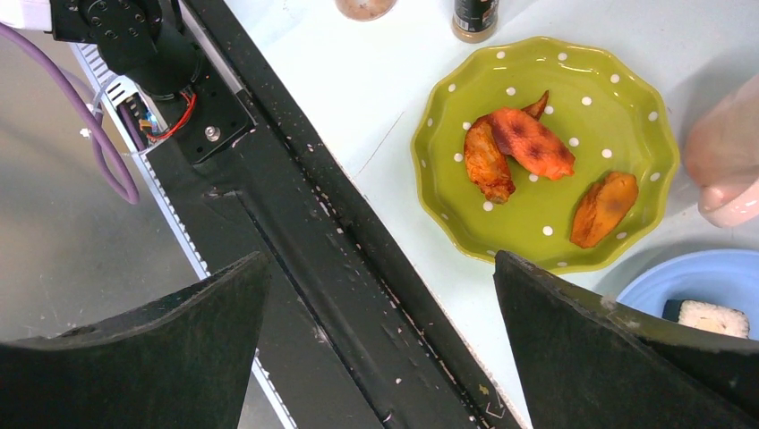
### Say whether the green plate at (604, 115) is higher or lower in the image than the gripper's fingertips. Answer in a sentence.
The green plate at (604, 115) is higher in the image.

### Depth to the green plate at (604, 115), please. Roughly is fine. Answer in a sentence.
Measured from the camera, the green plate at (604, 115) is 31 cm away.

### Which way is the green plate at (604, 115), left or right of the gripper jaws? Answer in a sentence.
From the hand's current position, the green plate at (604, 115) is to the right.

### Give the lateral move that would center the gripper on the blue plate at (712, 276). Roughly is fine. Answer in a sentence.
Taken left-right from the claw, the blue plate at (712, 276) is located 24 cm right.

